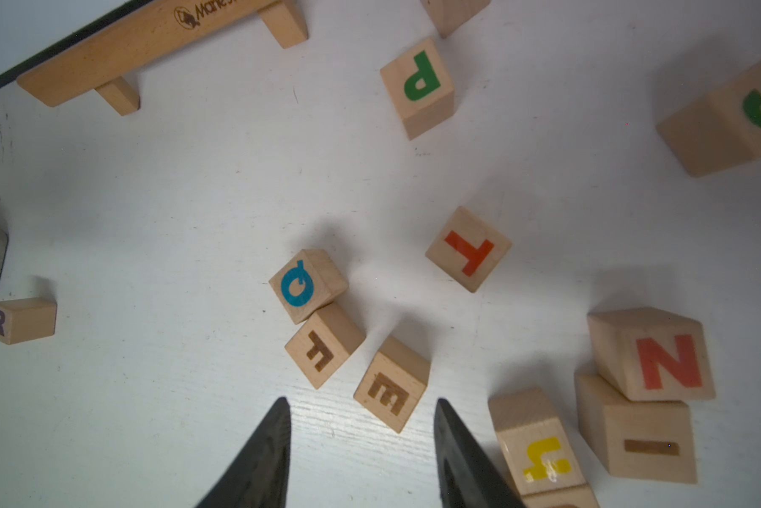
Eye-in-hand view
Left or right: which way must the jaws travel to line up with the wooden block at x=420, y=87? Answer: Right
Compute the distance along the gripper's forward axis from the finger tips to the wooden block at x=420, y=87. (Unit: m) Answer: 0.101 m
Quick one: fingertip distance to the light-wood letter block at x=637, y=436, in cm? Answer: 11.8 cm
